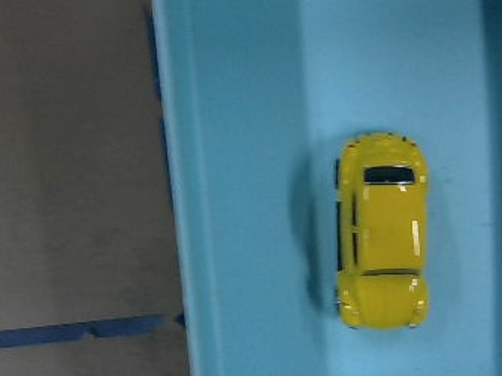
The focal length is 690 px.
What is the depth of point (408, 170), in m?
0.35
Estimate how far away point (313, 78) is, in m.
0.37
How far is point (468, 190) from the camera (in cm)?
38.3
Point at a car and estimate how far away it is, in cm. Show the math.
Pixel: (381, 166)
Endpoints: (381, 133), (381, 327)
Size in the image = 327 − 133 = 194 px
Real size ≈ 10.3 cm
Depth = focal length × real size ÷ size in the image = 690 × 10.3 ÷ 194 = 36.6 cm
